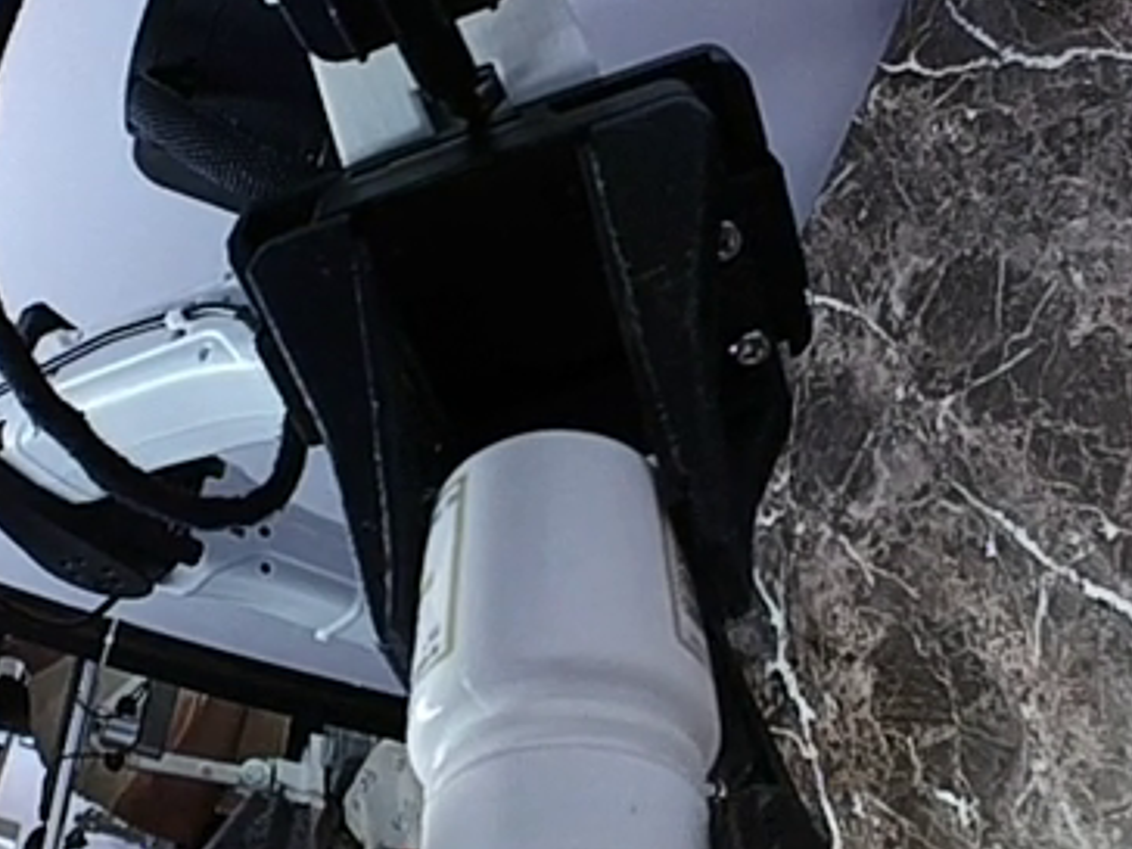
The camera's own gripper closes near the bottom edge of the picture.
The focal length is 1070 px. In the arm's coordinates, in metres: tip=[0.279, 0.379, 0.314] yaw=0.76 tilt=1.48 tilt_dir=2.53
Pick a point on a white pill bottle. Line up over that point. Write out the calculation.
White pill bottle: at (561, 707)
Where the gripper would land: (512, 838)
Gap right in the image ≈ 0.010 m
Gap up in the image ≈ 0.009 m
Image right, in the arm's axes = (cos(yaw), sin(yaw)) = (cos(0.76), sin(0.76)) = (0.725, 0.689)
Image up, in the arm's axes = (-sin(yaw), cos(yaw)) = (-0.689, 0.725)
Move = gap right · image right + gap up · image up = 0.010 · (0.725, 0.689) + 0.009 · (-0.689, 0.725) = (0.001, 0.013) m
Target = tip + move = (0.279, 0.379) + (0.001, 0.013) = (0.280, 0.392) m
Distance to move = √(0.001² + 0.013²) = 0.013 m
Lined up before the move (within 0.02 m)? 0.013 < 0.02, so yes
